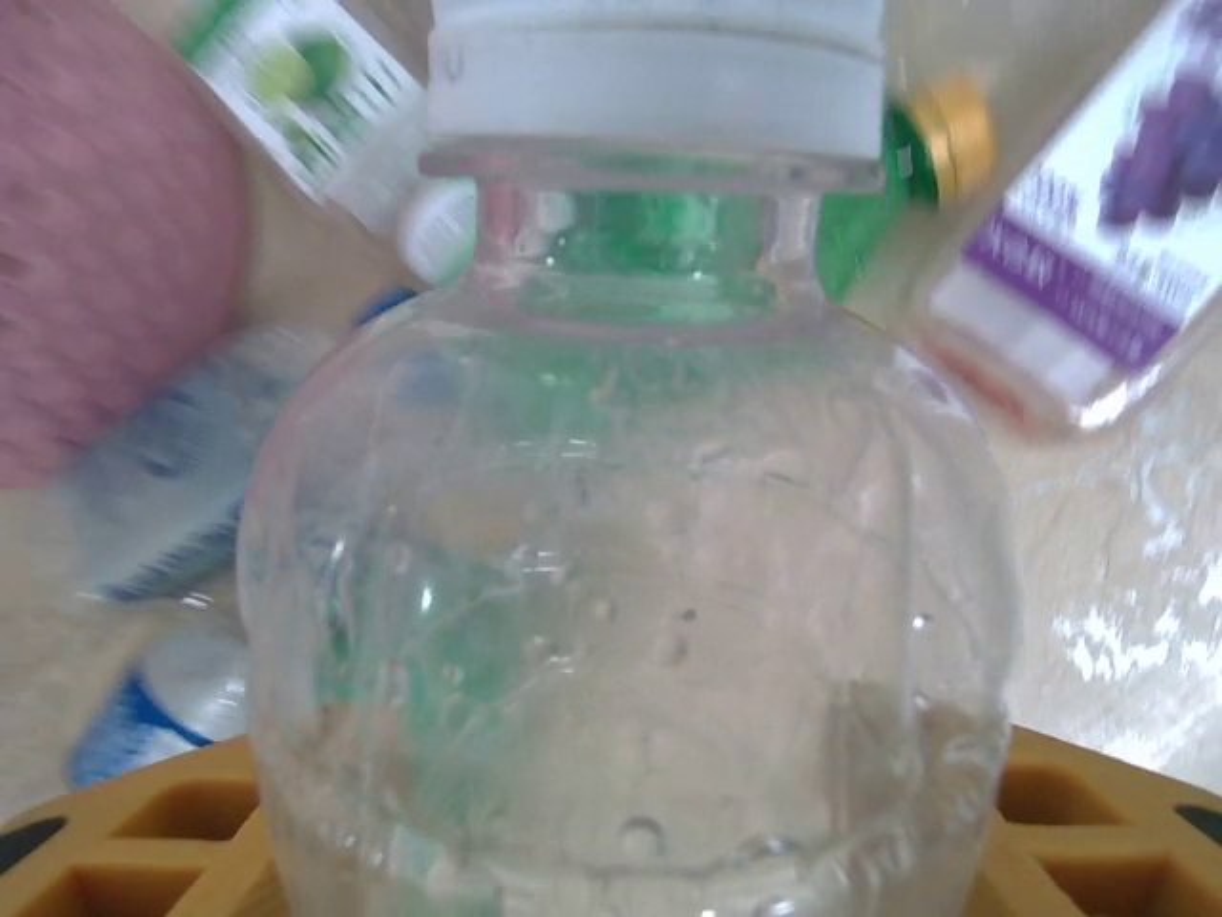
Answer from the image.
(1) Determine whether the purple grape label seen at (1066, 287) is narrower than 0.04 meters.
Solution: yes
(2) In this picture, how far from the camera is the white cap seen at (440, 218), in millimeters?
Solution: 233 millimeters, roughly.
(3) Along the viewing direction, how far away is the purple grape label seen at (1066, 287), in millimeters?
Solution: It's about 185 millimeters away.
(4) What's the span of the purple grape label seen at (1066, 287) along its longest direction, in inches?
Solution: It's about 2.0 inches long.
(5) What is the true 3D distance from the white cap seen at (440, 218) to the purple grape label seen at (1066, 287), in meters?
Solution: Estimated: 0.177 meters.
